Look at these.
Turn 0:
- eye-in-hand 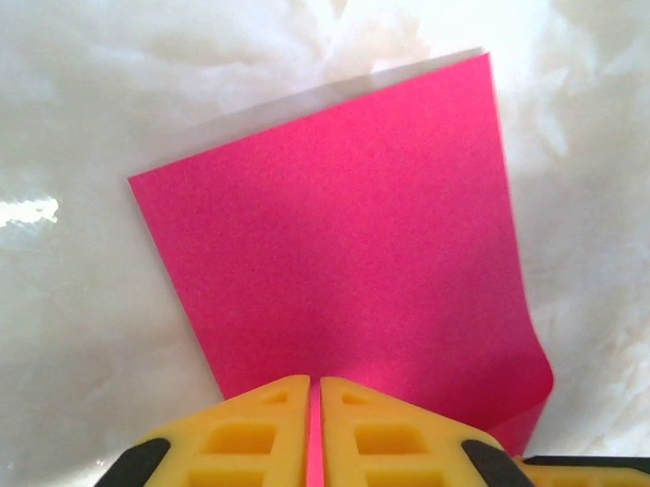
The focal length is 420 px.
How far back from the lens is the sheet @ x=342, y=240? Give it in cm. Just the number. 10.1
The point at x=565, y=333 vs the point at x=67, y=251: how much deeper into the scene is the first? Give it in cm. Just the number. 6.6
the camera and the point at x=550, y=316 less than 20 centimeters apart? Yep
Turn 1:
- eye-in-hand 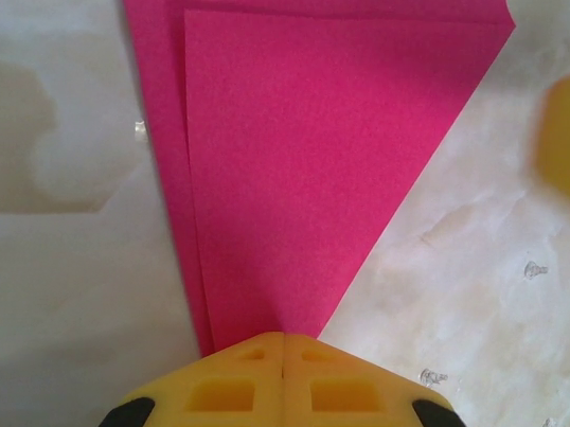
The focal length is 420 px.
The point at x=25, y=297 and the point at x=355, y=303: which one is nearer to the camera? point at x=25, y=297
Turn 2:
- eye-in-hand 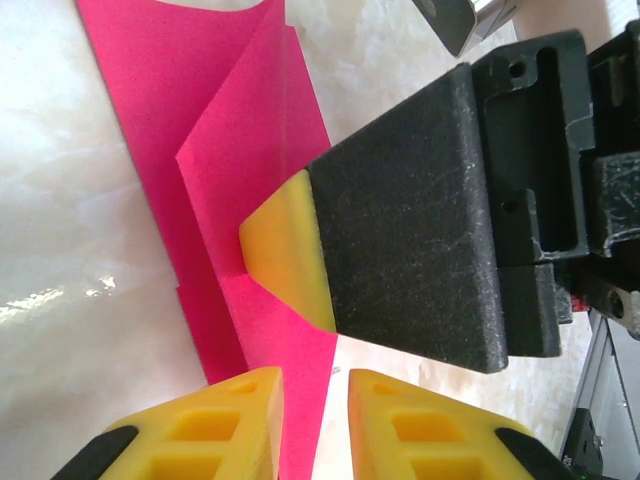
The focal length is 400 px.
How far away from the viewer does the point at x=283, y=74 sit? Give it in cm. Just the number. 16.9
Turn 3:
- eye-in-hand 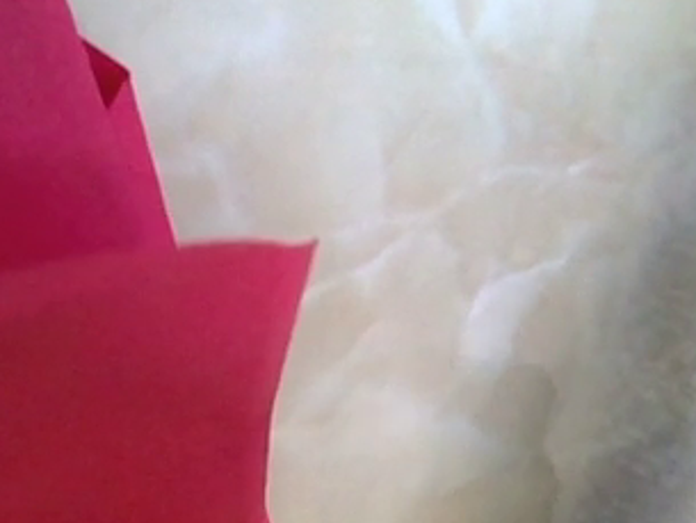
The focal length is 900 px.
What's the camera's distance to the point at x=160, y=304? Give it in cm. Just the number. 7.1
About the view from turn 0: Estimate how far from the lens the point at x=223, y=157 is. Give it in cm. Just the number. 8.7
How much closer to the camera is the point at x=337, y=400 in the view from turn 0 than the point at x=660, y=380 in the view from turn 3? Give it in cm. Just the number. 8.6
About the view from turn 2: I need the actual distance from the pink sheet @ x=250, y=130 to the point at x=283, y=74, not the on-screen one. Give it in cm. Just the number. 3.6
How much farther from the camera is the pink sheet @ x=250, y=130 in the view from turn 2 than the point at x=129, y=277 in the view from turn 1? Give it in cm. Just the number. 7.3
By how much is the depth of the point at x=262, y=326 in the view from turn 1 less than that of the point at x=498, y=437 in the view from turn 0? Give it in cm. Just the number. 4.7
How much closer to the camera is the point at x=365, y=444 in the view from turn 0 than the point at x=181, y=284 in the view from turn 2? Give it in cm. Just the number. 5.3
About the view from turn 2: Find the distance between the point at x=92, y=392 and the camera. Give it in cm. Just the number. 10.4
